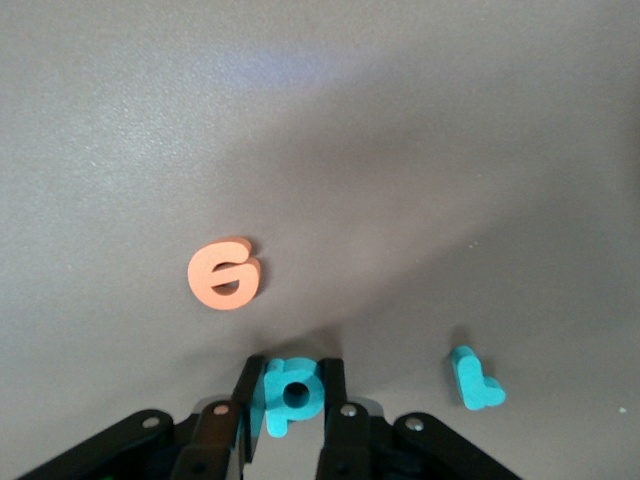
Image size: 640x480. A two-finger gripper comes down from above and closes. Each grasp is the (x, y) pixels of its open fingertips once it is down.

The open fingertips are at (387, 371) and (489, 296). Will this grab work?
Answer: No

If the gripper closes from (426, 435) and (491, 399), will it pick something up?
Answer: No

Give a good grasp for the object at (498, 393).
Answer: [[431, 401], [509, 351]]

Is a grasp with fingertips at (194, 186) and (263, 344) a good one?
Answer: Yes

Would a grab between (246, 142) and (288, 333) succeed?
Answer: No

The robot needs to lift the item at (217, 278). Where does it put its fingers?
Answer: [[171, 233], [280, 306]]

